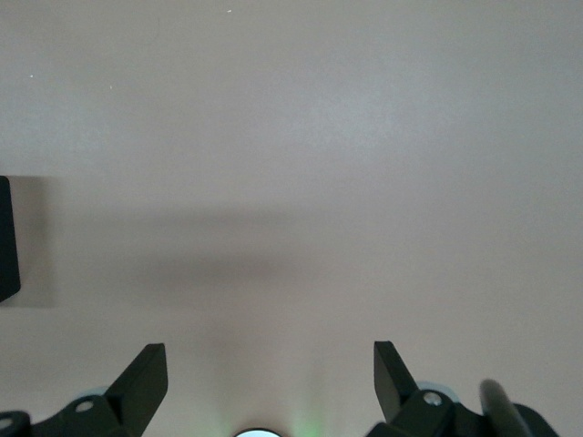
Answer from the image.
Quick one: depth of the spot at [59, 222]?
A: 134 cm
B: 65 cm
B
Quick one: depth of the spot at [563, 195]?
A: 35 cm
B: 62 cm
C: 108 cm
B
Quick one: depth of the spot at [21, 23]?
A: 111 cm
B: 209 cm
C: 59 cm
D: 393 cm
C
